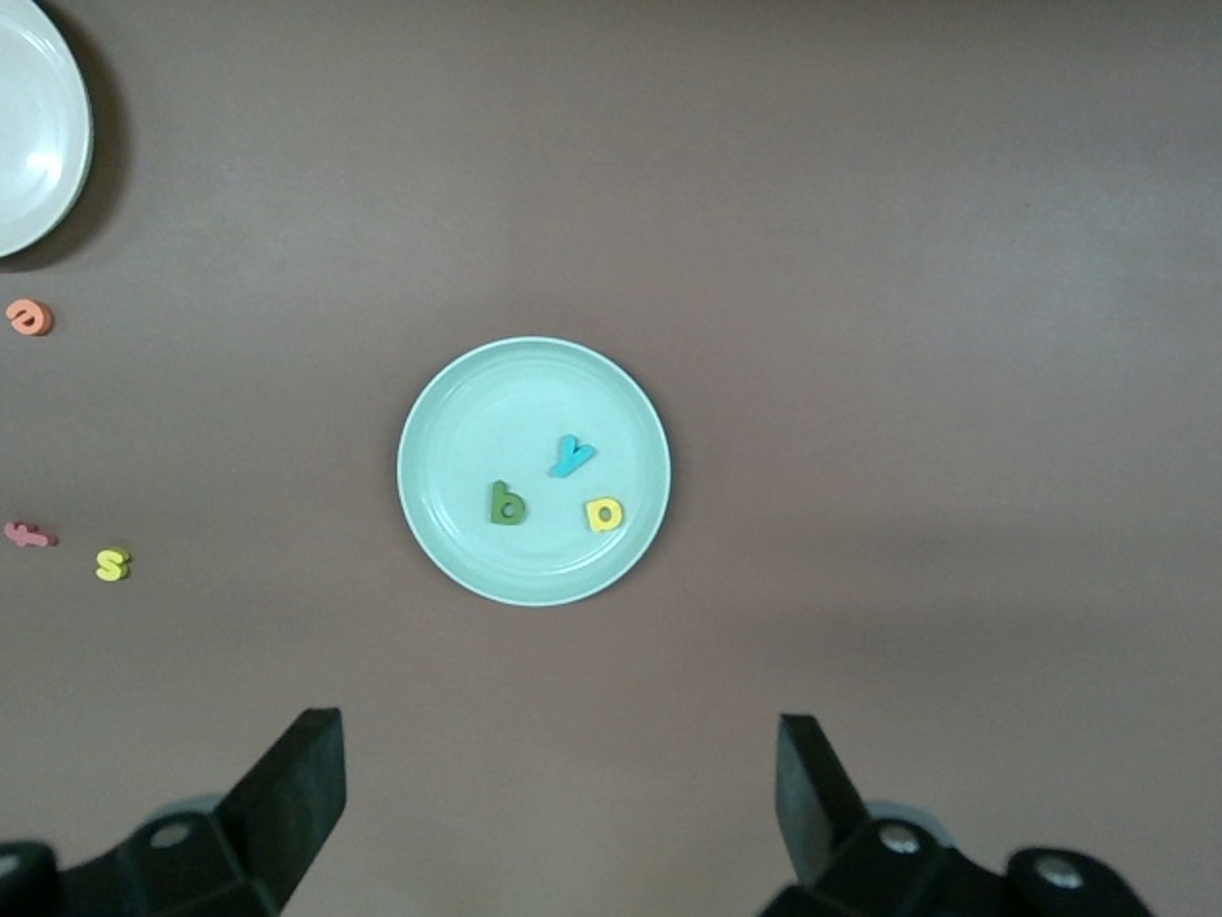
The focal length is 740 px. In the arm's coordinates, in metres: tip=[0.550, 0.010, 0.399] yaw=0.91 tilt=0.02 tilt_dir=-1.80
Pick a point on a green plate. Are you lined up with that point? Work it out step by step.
Green plate: pixel (478, 421)
Spot straight below the gripper: (604, 476)
Error right in the image ≈ -0.093 m
Error up in the image ≈ 0.043 m
Image right, in the arm's axes = (cos(yaw), sin(yaw)) = (cos(0.91), sin(0.91)) = (0.614, 0.790)
Image up, in the arm's axes = (-sin(yaw), cos(yaw)) = (-0.790, 0.614)
Move = error right × image right + error up × image up = -0.093 × (0.614, 0.790) + 0.043 × (-0.790, 0.614) = (-0.091, -0.047) m
Goal = tip + move = (0.550, 0.010) + (-0.091, -0.047) = (0.459, -0.037) m
Distance to move = √((-0.091)² + (-0.047)²) = 0.102 m
Lined up (within 0.02 m)? 0.102 ≥ 0.02, so no
